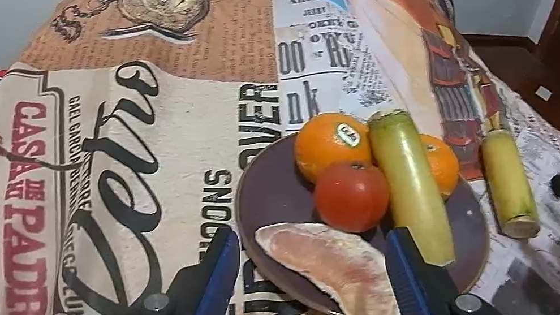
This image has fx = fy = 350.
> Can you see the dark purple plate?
Yep.
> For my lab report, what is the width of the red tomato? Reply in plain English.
Maybe 1.9 inches.
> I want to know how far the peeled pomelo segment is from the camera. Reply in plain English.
Approximately 7.7 inches.
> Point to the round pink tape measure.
I can't see the round pink tape measure here.
